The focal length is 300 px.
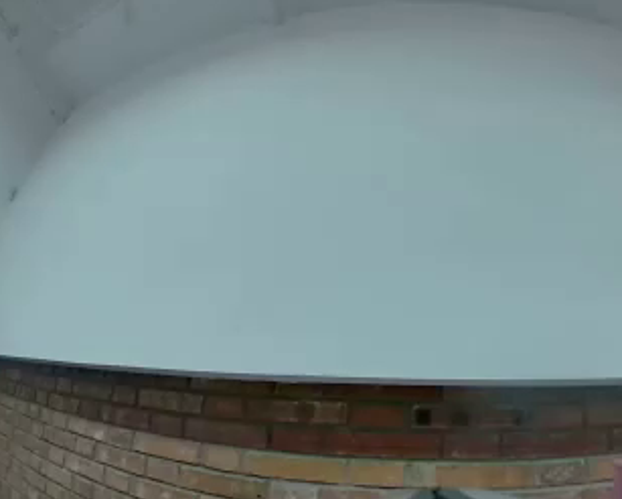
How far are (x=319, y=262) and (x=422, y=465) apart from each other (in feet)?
1.435

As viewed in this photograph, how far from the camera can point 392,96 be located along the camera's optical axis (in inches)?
30.87

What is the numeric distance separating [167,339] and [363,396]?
425 mm

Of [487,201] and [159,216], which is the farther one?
[159,216]

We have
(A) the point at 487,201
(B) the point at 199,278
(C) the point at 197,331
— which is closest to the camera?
(A) the point at 487,201

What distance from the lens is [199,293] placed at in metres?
0.672

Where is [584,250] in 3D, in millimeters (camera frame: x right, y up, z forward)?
(476, 30, 413)

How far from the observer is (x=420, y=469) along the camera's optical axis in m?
0.451

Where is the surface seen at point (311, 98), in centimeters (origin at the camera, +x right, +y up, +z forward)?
(-1.9, 42.5, 90.1)

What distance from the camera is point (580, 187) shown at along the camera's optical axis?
476 millimetres

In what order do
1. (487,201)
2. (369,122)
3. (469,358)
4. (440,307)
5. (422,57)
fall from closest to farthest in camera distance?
(469,358) < (440,307) < (487,201) < (369,122) < (422,57)

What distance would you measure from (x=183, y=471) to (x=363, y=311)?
58.7 cm

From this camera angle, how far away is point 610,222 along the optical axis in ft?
1.372

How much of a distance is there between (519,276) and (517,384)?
18.8 centimetres

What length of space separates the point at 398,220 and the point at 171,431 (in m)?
0.723

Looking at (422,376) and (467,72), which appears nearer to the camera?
(422,376)

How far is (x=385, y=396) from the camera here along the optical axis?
0.555 meters

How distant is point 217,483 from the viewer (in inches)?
23.16

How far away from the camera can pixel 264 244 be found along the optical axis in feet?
2.193

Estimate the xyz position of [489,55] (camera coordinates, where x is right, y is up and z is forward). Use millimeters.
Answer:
(454, 607, 778)

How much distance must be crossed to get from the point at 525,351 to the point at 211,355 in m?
0.563

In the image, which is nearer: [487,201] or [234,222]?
[487,201]

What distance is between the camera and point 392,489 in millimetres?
451
